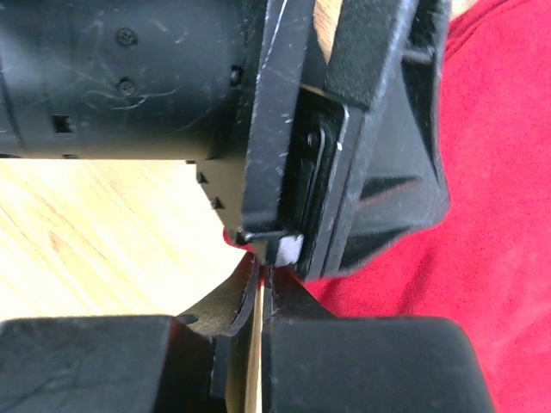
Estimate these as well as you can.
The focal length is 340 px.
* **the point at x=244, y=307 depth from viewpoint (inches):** 3.3
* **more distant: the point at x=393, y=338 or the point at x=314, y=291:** point at x=314, y=291
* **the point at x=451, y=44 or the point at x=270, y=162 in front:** point at x=270, y=162
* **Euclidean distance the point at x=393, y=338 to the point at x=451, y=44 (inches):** 7.1
